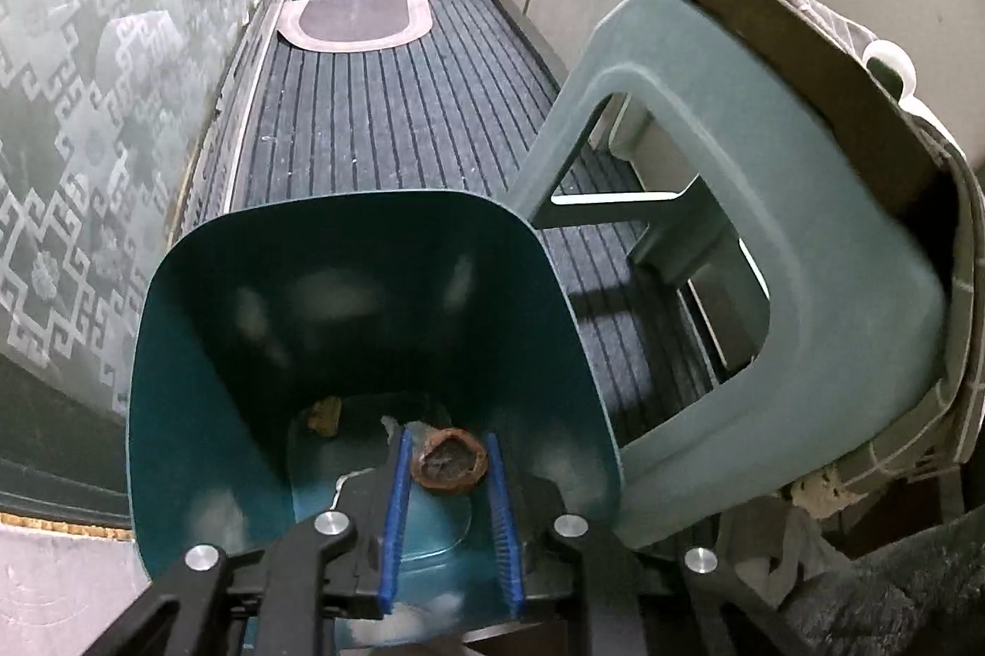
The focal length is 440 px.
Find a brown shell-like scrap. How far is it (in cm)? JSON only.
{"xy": [450, 459], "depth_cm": 12.1}
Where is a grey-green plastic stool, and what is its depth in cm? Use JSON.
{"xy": [772, 230], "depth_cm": 13.3}
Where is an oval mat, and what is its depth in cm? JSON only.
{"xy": [357, 14], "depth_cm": 87.6}
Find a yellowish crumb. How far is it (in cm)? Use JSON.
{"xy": [325, 415], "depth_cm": 44.3}
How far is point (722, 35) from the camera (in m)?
0.125
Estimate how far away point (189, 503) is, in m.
0.199
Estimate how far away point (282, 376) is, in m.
0.365
